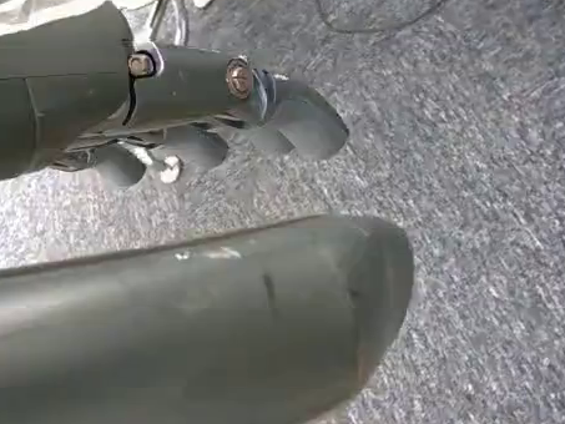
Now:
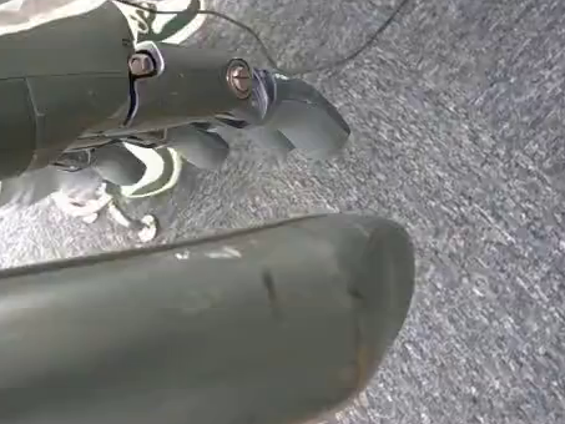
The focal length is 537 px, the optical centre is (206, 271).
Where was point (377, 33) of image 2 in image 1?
[442, 0]
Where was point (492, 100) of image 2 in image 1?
[549, 94]
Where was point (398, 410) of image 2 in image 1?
[392, 394]
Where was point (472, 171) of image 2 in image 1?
[512, 167]
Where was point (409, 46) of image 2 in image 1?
[473, 20]
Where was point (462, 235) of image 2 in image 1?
[489, 231]
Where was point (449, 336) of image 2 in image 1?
[456, 330]
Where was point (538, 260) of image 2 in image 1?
[562, 271]
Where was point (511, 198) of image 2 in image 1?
[548, 203]
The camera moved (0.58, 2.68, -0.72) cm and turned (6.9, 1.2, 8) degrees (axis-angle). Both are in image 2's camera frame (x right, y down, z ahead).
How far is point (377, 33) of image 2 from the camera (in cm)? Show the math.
In image 1: (442, 0)
Lens distortion: small
Without the rotation = (442, 0) rotated by (-6.9, -1.2, -8) degrees = (383, 51)
Shift in y = 51 − 33 = 18 px
Pixels from centre = 51 − 271 = -220 px
Depth = (focal length × move down − pixels from centre × move ahead) / shift = (537 × 2.68 − (-220) × (-0.72)) / 18 = (1439.16 − 158.4) / 18 = 1280.76 / 18 = 71.2 cm
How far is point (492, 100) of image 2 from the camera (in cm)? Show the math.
In image 1: (549, 94)
Lens distortion: small
Without the rotation = (549, 94) rotated by (-6.9, -1.2, -8) degrees = (499, 122)
Shift in y = 122 − 100 = 22 px
Pixels from centre = 122 − 271 = -149 px
Depth = (focal length × move down − pixels from centre × move ahead) / shift = (537 × 2.68 − (-149) × (-0.72)) / 22 = (1439.16 − 107.28) / 22 = 1331.88 / 22 = 60.5 cm
